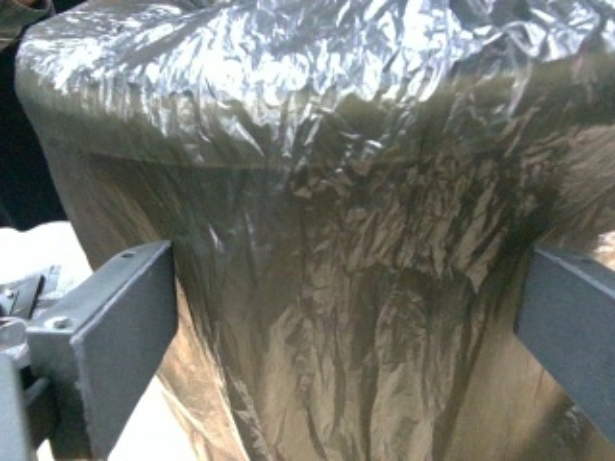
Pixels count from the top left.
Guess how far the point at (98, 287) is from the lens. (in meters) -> 0.077 meters from the camera.
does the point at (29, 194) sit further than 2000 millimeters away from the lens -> no
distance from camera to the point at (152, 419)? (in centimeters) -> The depth is 23.8 centimeters.
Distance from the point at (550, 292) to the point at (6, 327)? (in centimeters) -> About 146.6 centimeters apart.
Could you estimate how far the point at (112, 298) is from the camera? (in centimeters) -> About 7.4 centimeters.
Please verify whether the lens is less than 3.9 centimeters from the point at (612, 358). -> no
